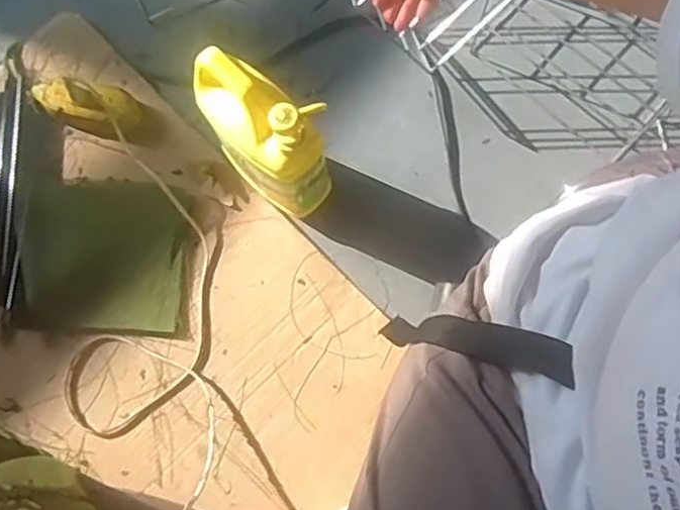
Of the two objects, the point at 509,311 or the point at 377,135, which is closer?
the point at 509,311

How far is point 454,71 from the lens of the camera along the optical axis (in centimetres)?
88.8

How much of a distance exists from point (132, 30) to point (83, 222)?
0.931ft

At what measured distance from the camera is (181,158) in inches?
33.55

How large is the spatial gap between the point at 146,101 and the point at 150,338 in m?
0.321

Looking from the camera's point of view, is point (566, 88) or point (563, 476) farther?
point (566, 88)

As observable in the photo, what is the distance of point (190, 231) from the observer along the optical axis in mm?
839

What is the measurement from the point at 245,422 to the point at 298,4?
1.861 ft

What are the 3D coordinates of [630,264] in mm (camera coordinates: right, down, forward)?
(138, 4, 309)

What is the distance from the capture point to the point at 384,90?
0.894 metres

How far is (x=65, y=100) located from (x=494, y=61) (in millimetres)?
565

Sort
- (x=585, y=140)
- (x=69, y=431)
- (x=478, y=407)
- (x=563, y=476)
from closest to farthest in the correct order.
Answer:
(x=563, y=476)
(x=478, y=407)
(x=69, y=431)
(x=585, y=140)

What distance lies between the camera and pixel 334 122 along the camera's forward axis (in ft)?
2.875

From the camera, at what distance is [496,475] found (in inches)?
14.27

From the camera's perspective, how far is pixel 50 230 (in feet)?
2.648

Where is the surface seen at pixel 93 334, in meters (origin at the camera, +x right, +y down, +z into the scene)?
(-0.291, 0.094, 0.795)

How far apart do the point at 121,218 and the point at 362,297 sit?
12.37 inches

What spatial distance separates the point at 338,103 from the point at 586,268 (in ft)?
1.874

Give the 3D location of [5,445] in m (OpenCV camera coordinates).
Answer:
(-0.372, 0.213, 0.756)

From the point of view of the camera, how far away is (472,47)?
0.900m

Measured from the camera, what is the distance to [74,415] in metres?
0.778

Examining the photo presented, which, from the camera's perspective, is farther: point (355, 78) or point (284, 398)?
point (355, 78)

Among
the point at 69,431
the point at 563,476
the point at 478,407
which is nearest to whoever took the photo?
the point at 563,476
